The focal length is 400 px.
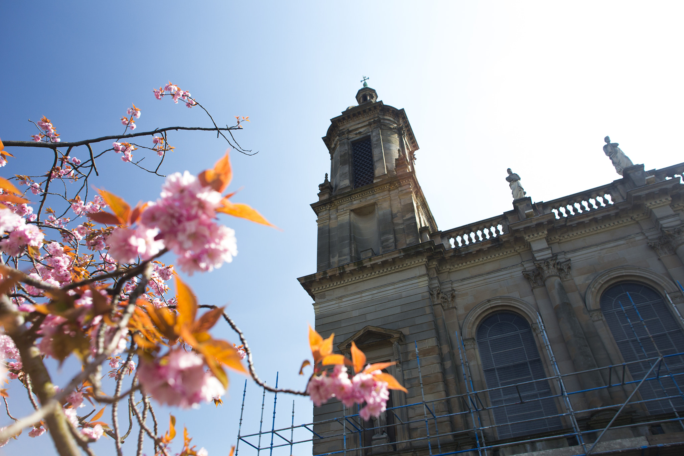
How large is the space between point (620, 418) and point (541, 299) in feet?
13.3

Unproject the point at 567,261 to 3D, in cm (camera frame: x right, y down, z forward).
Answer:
(768, 115, 1367)

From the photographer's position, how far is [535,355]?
12.7m

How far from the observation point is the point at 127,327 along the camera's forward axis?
2930 millimetres

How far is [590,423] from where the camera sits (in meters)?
10.3

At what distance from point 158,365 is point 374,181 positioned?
1765 cm

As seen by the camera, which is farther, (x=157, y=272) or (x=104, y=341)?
(x=157, y=272)

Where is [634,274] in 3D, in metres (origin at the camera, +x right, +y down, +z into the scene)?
(9.32, 1.48, 12.79)

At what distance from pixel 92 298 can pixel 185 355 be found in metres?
0.74

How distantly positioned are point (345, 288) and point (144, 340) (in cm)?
1336

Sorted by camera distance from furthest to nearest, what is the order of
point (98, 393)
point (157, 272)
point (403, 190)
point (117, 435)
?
1. point (403, 190)
2. point (157, 272)
3. point (117, 435)
4. point (98, 393)

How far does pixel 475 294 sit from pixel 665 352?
5.43 meters

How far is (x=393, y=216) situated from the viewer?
1781 cm

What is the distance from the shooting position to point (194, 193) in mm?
2551

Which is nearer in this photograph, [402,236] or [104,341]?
[104,341]

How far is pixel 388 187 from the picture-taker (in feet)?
62.0

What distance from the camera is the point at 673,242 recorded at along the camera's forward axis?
1261 cm

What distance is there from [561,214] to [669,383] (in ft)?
20.8

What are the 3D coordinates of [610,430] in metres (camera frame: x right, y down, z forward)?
(6.66, 5.03, 9.98)

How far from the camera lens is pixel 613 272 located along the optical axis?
1303 cm

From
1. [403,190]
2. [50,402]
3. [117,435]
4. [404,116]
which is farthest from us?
[404,116]

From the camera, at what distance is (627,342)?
39.2ft

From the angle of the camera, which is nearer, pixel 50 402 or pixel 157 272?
pixel 50 402
